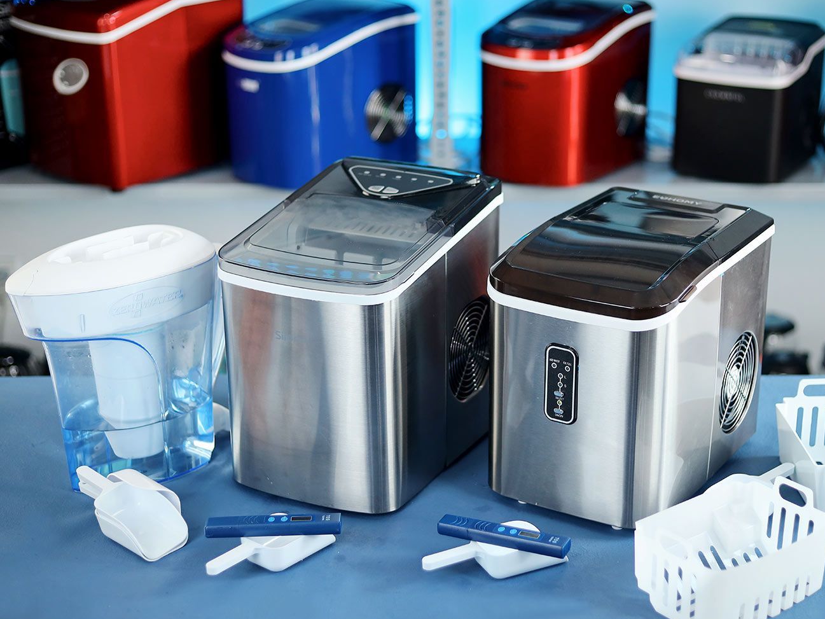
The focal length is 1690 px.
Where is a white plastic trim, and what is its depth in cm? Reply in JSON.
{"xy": [358, 298], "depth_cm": 187.8}
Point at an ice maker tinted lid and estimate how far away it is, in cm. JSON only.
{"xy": [360, 225], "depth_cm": 201.3}
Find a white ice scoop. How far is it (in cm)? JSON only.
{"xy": [493, 556], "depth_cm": 188.2}
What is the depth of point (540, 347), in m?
1.905
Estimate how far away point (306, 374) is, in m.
1.935
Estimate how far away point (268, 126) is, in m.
3.028
